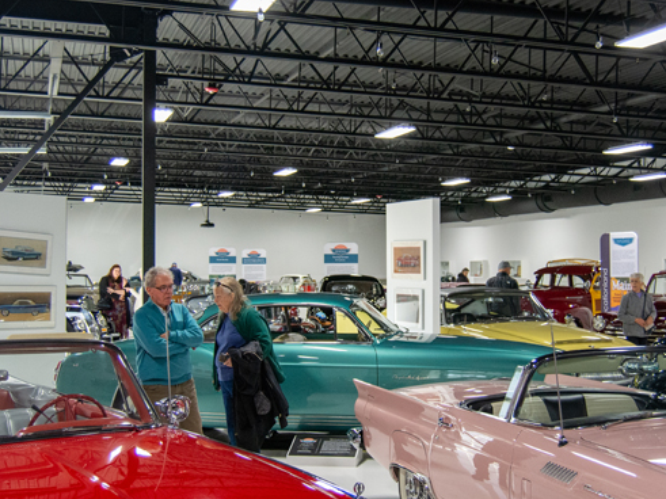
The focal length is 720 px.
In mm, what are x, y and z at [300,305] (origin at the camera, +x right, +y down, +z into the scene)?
(-314, 551, 7007)

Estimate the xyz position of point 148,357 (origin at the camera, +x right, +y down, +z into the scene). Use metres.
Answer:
(-1.28, 0.75, 5.04)

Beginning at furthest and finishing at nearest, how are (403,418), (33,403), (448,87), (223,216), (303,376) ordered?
(223,216) → (448,87) → (303,376) → (403,418) → (33,403)

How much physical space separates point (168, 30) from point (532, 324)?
26.6ft

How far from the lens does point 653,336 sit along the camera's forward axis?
40.4ft

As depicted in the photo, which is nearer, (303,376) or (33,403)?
(33,403)

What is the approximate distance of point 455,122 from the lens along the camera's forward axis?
15.8m

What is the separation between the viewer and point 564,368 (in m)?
4.03

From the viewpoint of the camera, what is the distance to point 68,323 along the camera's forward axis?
1204 cm

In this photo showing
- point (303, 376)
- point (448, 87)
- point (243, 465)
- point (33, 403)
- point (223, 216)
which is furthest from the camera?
point (223, 216)

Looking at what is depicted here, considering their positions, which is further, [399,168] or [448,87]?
[399,168]

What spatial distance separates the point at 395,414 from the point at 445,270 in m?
29.4

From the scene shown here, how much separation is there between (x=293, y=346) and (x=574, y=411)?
3.31 metres

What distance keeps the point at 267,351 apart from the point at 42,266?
139 inches

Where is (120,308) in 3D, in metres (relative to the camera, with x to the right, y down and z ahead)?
(-4.11, 1.15, 14.10)

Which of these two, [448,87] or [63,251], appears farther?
[448,87]

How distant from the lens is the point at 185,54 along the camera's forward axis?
46.3 feet

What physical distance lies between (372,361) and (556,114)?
42.4 feet

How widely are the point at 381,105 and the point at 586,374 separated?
1475 centimetres

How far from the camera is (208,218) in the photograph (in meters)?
32.2

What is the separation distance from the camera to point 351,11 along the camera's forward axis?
11526 mm

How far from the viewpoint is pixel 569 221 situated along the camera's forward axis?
87.4 feet

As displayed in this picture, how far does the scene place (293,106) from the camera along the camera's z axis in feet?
52.7
